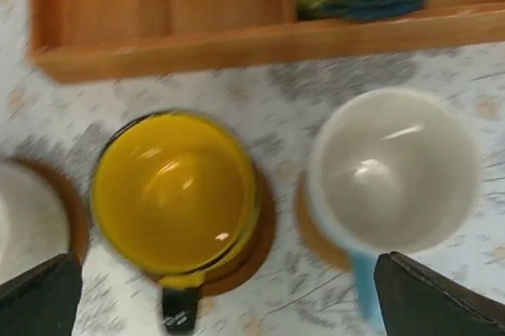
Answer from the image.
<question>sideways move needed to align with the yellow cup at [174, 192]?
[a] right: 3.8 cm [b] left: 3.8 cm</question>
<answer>[b] left: 3.8 cm</answer>
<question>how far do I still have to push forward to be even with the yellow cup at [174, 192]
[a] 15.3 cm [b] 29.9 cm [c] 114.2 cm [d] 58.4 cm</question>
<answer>[a] 15.3 cm</answer>
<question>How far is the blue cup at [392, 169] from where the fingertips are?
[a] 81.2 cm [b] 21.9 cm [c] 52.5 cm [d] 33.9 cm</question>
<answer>[b] 21.9 cm</answer>
